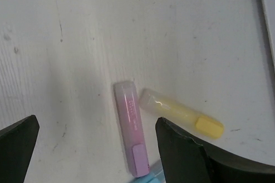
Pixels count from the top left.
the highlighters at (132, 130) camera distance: 25.4 centimeters.
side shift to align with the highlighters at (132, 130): Right: 3.7 centimeters.
